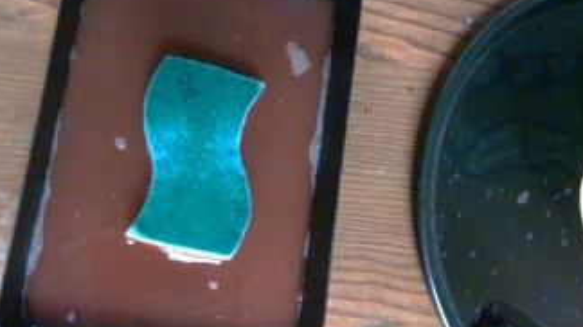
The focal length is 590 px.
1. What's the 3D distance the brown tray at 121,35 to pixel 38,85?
~63 mm
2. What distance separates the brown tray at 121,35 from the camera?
~374 mm
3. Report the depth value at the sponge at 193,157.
~364 mm
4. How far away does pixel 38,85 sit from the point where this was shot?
~364 mm
